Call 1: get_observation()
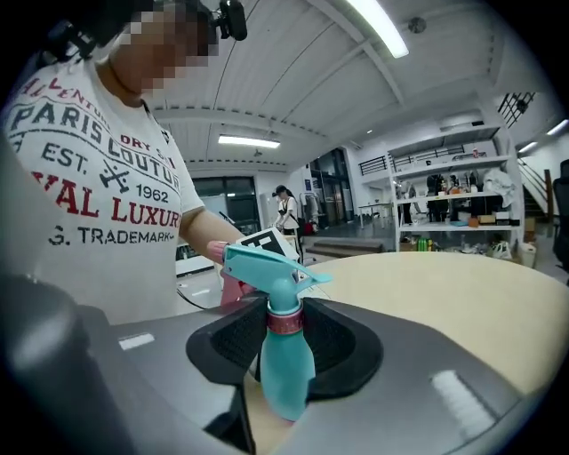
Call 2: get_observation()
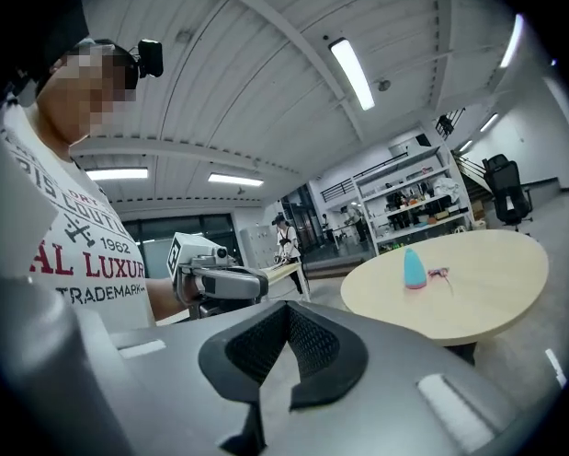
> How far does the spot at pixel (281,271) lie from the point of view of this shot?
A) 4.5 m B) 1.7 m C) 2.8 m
B) 1.7 m
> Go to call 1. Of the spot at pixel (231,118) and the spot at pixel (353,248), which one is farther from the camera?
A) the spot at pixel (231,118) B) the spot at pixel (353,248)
B) the spot at pixel (353,248)
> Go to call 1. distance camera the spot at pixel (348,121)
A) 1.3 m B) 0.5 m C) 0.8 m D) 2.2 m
D) 2.2 m
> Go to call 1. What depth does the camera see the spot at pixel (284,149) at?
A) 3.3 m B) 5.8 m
A) 3.3 m
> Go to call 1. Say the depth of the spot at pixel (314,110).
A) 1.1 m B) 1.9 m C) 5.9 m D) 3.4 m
B) 1.9 m
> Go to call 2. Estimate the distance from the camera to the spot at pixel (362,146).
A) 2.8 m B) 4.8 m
A) 2.8 m
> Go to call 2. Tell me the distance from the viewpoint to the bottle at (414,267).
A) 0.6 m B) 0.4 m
B) 0.4 m
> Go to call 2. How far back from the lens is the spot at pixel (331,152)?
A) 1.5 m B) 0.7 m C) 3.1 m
C) 3.1 m
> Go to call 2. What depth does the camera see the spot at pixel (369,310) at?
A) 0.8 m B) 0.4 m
B) 0.4 m
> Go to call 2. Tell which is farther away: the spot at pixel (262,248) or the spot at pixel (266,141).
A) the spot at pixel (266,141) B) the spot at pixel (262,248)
B) the spot at pixel (262,248)
